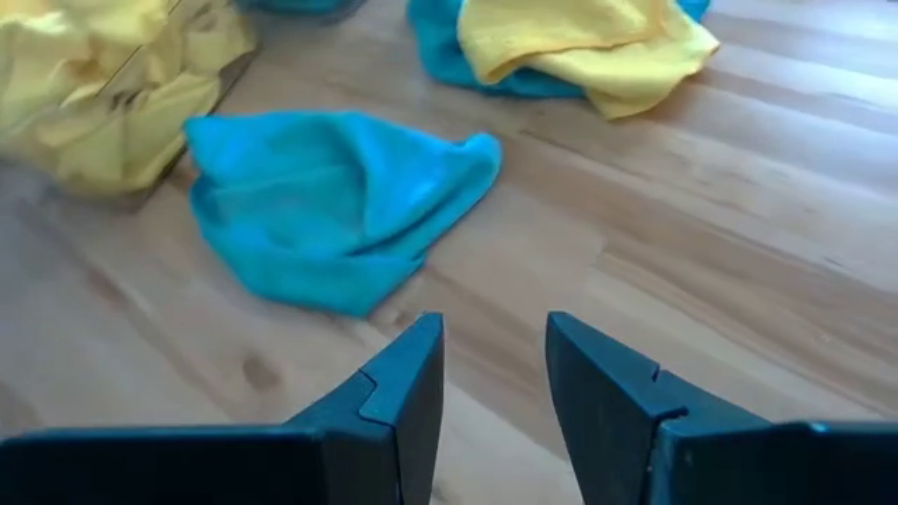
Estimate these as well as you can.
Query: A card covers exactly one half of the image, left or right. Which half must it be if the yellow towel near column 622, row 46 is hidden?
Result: right
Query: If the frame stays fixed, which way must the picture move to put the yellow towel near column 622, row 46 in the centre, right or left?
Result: left
